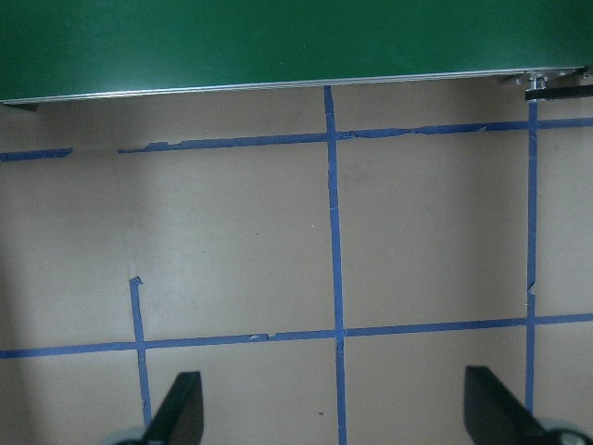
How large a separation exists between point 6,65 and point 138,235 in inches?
8.56

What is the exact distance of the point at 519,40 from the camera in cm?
42.4

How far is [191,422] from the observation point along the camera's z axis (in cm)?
13.1

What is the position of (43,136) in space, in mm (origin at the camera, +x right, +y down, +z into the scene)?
(-299, -99, 497)

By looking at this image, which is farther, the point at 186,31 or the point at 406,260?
the point at 406,260

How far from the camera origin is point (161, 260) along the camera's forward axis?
0.518 metres

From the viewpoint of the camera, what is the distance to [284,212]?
51.3 centimetres

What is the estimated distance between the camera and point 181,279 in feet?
1.710

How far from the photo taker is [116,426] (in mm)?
544

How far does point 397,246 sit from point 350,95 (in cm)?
18.8

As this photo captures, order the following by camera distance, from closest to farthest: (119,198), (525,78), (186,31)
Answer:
(186,31) → (525,78) → (119,198)

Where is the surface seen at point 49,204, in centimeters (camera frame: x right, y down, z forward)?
(-29.7, -2.1, 50.7)

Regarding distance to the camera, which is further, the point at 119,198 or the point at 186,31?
the point at 119,198

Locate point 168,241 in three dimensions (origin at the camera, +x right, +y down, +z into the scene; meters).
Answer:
(-0.159, 0.024, 0.515)

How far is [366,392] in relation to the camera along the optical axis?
543mm

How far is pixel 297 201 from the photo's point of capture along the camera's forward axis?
51.2cm

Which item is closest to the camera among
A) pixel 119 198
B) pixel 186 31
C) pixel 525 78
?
pixel 186 31

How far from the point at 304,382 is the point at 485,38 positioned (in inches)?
17.29

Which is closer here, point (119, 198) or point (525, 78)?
point (525, 78)

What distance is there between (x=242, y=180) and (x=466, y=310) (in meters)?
0.318

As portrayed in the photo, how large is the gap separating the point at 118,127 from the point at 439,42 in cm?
36.3

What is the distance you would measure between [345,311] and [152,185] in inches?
10.94

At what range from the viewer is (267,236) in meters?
0.516
